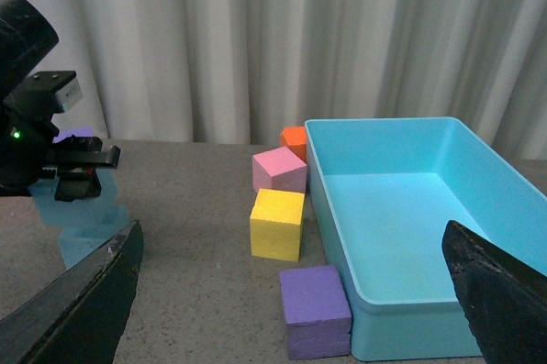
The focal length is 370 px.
Looking at the image, how far left or right of the fingertips is the teal bin at (x=402, y=227)? Give it in meters.
0.189 metres to the right.
Approach-axis distance from fingertips to the teal bin at (x=402, y=227), please. Give it in meters.
0.297 metres.
